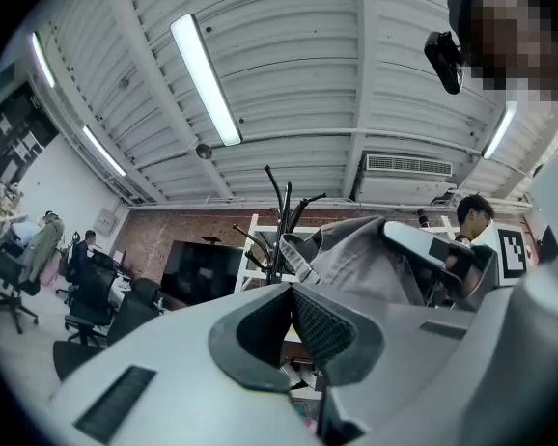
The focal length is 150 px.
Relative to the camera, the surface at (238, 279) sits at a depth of 44.6 inches.
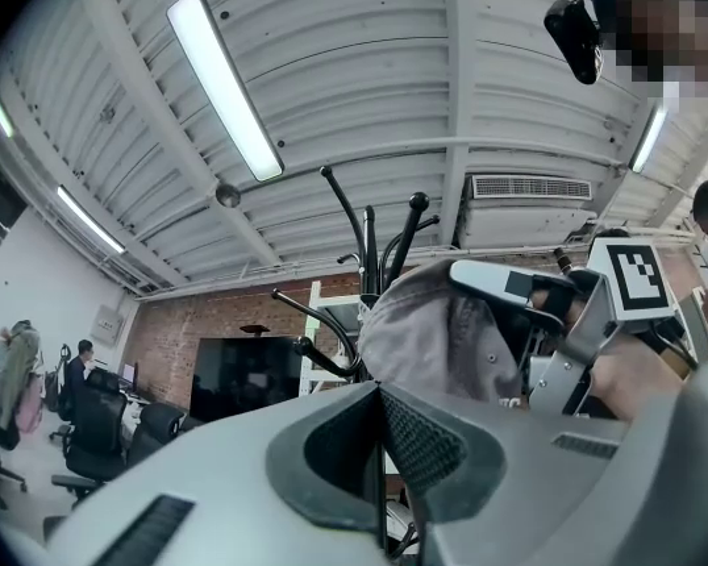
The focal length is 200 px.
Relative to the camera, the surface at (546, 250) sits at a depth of 57.8 inches.
